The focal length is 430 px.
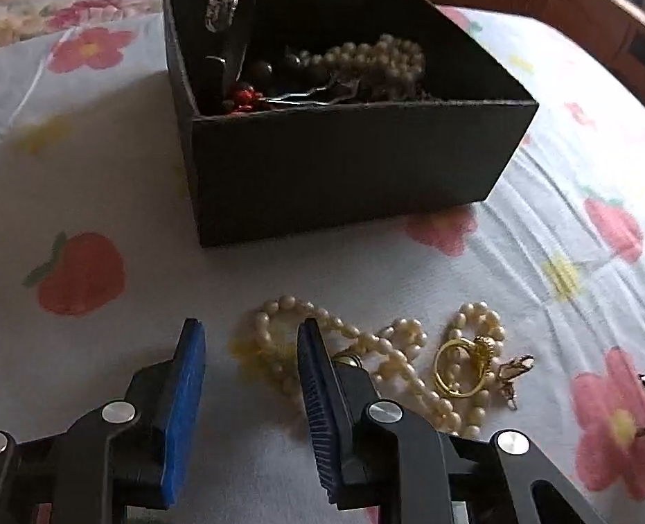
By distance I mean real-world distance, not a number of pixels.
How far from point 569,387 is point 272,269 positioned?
125 mm

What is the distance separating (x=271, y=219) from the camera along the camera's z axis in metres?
0.14

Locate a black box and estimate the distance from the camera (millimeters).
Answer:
(350, 163), 132 millimeters

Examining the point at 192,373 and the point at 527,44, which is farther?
the point at 527,44

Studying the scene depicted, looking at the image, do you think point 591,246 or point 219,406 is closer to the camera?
point 219,406

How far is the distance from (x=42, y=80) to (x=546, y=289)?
0.28m

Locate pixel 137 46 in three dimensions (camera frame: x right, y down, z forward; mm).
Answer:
(-108, -130, 216)

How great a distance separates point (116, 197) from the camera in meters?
0.15

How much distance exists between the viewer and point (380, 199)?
15.5cm

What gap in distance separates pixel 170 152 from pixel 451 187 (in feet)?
0.39

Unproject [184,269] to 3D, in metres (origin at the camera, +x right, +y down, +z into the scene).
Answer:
(-0.047, 0.003, 0.141)

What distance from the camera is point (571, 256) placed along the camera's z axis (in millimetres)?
180

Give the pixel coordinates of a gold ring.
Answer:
[461, 364]

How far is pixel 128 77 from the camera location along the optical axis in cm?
19.7

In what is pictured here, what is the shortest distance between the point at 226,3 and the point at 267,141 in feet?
0.27

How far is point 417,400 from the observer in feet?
0.42

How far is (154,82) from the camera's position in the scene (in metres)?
0.20

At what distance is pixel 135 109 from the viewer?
0.18 metres
